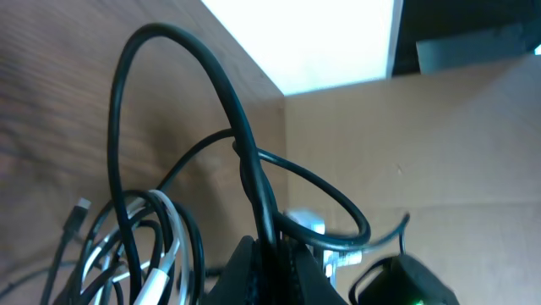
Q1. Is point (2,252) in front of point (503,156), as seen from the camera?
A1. Yes

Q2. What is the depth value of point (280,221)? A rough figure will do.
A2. Roughly 87 mm from the viewpoint.

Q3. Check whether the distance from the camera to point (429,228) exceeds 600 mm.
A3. Yes

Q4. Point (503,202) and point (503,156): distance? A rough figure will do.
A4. ~132 mm

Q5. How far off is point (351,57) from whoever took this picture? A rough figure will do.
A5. I'd say 814 mm.

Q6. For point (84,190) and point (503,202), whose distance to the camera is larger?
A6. Point (503,202) is deeper.

